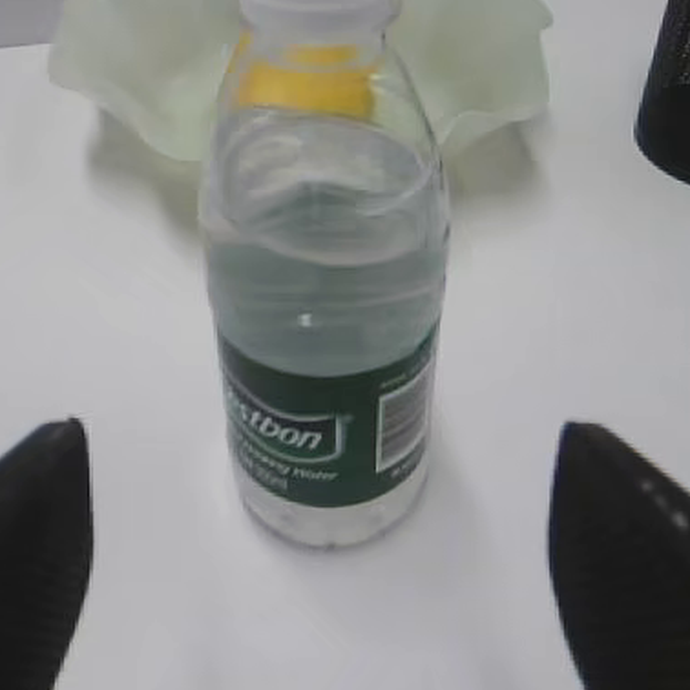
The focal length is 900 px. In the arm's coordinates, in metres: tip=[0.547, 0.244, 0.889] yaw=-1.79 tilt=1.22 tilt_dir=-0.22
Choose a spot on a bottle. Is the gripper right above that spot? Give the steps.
Bottle: pixel (324, 194)
Spot straight below the gripper: below the image
Error right in the image ≈ 0.003 m
Error up in the image ≈ 0.075 m
Image right, in the arm's axes = (cos(yaw), sin(yaw)) = (cos(-1.79), sin(-1.79)) = (-0.217, -0.976)
Image up, in the arm's axes = (-sin(yaw), cos(yaw)) = (0.976, -0.217)
Move = error right · image right + error up · image up = 0.003 · (-0.217, -0.976) + 0.075 · (0.976, -0.217) = (0.073, -0.019) m
Target = tip + move = (0.547, 0.244) + (0.073, -0.019) = (0.620, 0.225) m
Length of the move = √(0.073² + (-0.019)²) = 0.075 m
Lined up (within 0.02 m)? 0.075 ≥ 0.02, so no
